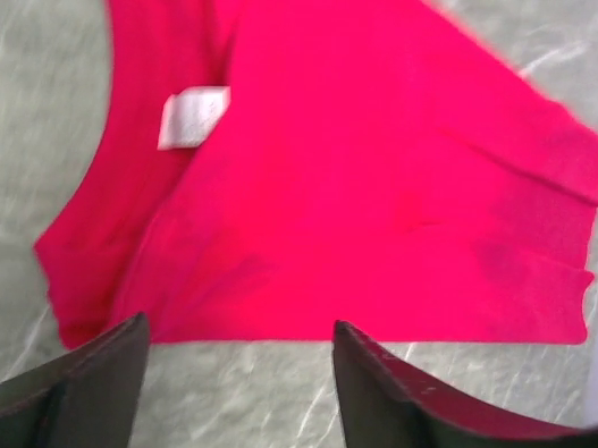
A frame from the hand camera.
Operator: You're trying to reach the white label @ (193, 116). Move left or right?
Robot: left
Operator: what's the forward distance to the white label @ (193, 116) from the fingertips along the gripper's axis
[inches] Digits only.
Robot: 4.3
